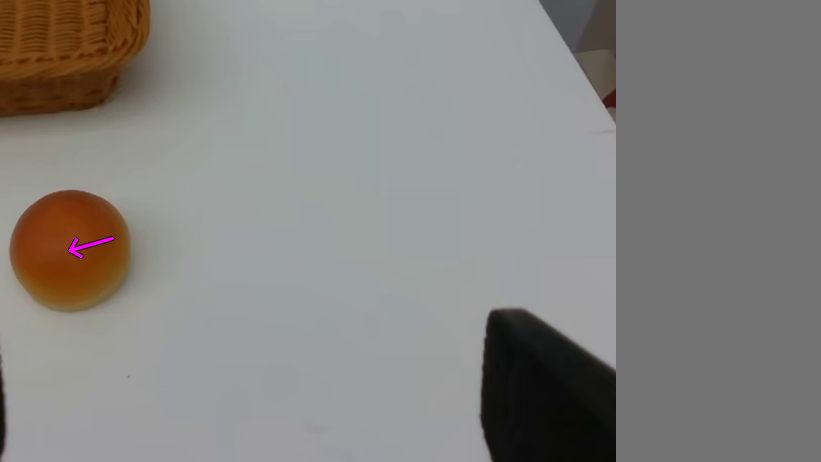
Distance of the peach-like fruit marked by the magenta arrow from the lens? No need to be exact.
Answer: 16 inches.
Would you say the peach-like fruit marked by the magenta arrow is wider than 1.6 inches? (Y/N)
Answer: Y.
